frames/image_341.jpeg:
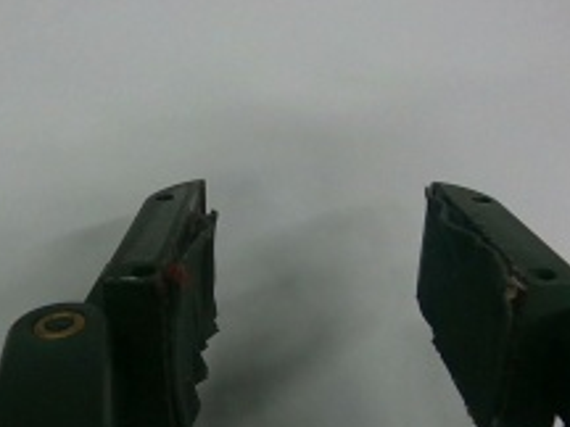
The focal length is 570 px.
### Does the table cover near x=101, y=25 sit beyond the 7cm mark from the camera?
yes

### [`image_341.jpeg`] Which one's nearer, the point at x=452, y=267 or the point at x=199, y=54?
the point at x=452, y=267

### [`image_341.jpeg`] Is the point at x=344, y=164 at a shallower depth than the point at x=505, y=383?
no

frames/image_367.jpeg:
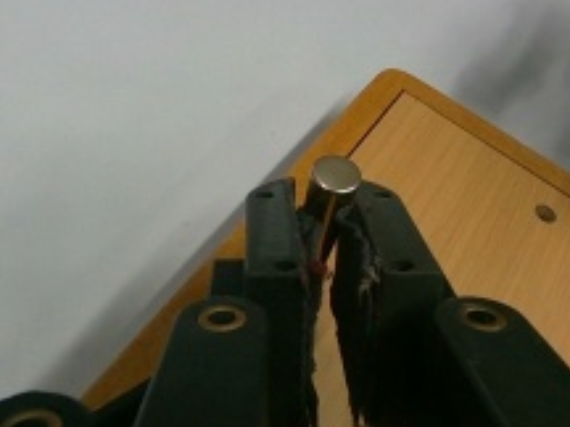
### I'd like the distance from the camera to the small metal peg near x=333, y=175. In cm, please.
roughly 8.8cm

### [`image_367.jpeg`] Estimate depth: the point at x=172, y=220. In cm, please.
roughly 14.7cm

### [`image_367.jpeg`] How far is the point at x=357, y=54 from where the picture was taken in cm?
roughly 20.4cm

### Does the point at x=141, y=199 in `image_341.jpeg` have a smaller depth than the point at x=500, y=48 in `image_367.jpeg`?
yes

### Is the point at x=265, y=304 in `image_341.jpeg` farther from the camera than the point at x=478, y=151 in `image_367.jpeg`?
no

